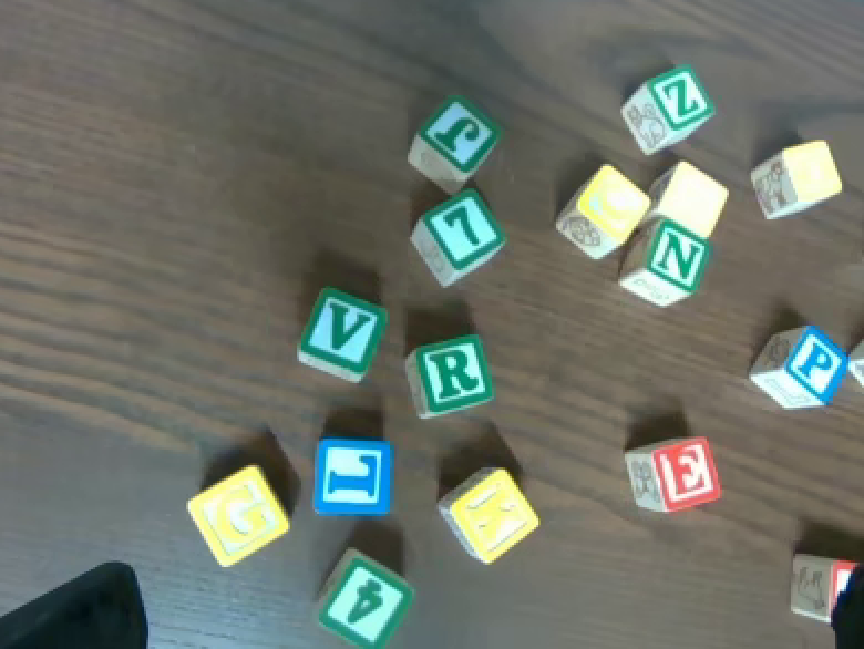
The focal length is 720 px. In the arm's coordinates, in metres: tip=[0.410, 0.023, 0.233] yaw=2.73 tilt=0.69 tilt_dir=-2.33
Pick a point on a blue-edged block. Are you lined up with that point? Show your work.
Blue-edged block: pixel (353, 461)
Where the gripper would land if lowered straight down: (337, 521)
Gap right in the image ≈ 0.003 m
Gap up in the image ≈ 0.025 m
Image right, in the arm's axes = (cos(yaw), sin(yaw)) = (cos(2.73), sin(2.73)) = (-0.916, 0.400)
Image up, in the arm's axes = (-sin(yaw), cos(yaw)) = (-0.400, -0.916)
Move = gap right · image right + gap up · image up = 0.003 · (-0.916, 0.400) + 0.025 · (-0.400, -0.916) = (-0.013, -0.022) m
Goal = tip + move = (0.410, 0.023) + (-0.013, -0.022) = (0.397, 0.001) m
Length of the move = √((-0.013)² + (-0.022)²) = 0.026 m
Lined up (within 0.02 m)? 0.026 ≥ 0.02, so no
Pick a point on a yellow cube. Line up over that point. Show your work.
Yellow cube: pixel (599, 220)
Where the gripper would land if lowered straight down: (337, 521)
Gap right in the image ≈ 0.113 m
Gap up in the image ≈ 0.140 m
Image right, in the arm's axes = (cos(yaw), sin(yaw)) = (cos(2.73), sin(2.73)) = (-0.916, 0.400)
Image up, in the arm's axes = (-sin(yaw), cos(yaw)) = (-0.400, -0.916)
Move = gap right · image right + gap up · image up = 0.113 · (-0.916, 0.400) + 0.140 · (-0.400, -0.916) = (-0.160, -0.083) m
Goal = tip + move = (0.410, 0.023) + (-0.160, -0.083) = (0.250, -0.060) m
Length of the move = √((-0.160)² + (-0.083)²) = 0.180 m
Already lined up (within 0.02 m)? 0.180 ≥ 0.02, so no
